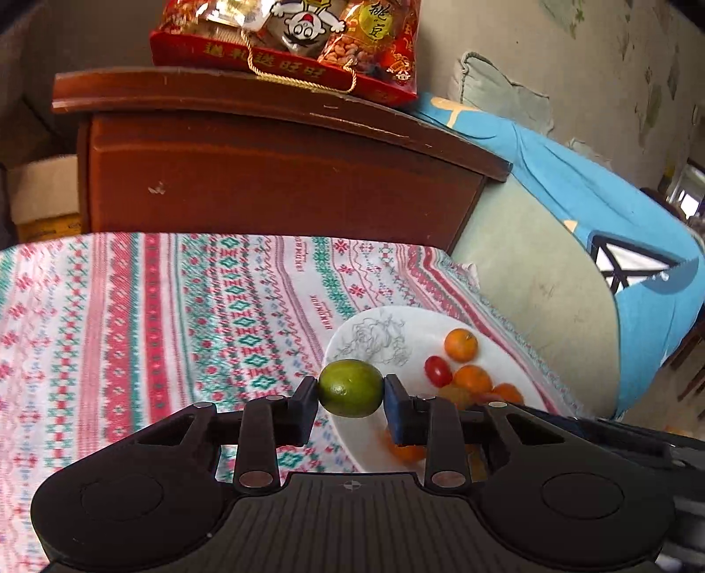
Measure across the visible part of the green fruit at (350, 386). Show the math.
Real span ~ 2.6 cm
Endpoints: (350, 359), (350, 417)
Span in pixels = 417 - 359 = 58 px
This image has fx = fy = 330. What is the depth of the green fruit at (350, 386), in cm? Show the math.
Distance = focal length * real span / span in pixels = 330 * 2.6 / 58 = 14.8 cm
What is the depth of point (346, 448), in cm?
17.2
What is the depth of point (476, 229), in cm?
43.5
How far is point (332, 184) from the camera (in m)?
0.295
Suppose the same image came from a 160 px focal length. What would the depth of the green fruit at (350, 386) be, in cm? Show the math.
Distance = focal length * real span / span in pixels = 160 * 2.6 / 58 = 7.2 cm
